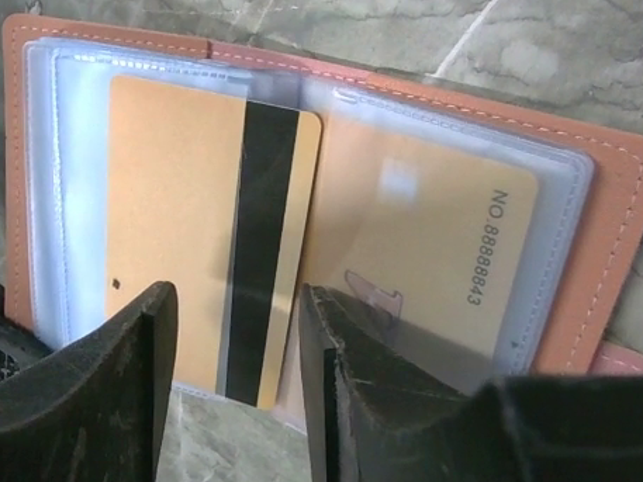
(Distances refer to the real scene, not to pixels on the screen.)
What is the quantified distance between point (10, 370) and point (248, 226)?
0.091 metres

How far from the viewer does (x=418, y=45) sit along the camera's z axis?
126 millimetres

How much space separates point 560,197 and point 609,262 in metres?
0.015

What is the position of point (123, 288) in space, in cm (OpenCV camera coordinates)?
(-5.6, 1.4, 16.9)

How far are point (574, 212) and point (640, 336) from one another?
27 millimetres

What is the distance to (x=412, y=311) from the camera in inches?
5.58

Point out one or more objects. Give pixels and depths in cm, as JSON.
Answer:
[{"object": "card holder", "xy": [625, 204], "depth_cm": 11.4}, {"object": "orange-yellow credit card", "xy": [189, 211], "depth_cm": 15.4}]

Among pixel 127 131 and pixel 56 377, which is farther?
pixel 127 131

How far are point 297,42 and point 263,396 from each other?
0.316 ft

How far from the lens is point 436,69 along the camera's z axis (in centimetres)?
12.6

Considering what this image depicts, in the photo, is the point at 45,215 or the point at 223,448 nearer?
the point at 45,215

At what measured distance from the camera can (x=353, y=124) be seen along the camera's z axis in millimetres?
135

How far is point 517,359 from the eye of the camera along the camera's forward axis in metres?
0.134

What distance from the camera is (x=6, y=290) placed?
0.577ft

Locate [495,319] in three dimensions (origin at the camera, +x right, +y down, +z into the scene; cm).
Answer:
(3.6, 1.6, 13.3)

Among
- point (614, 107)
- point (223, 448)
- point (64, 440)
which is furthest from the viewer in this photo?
point (223, 448)

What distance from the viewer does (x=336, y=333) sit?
10.6 cm

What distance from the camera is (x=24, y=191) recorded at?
0.524 feet
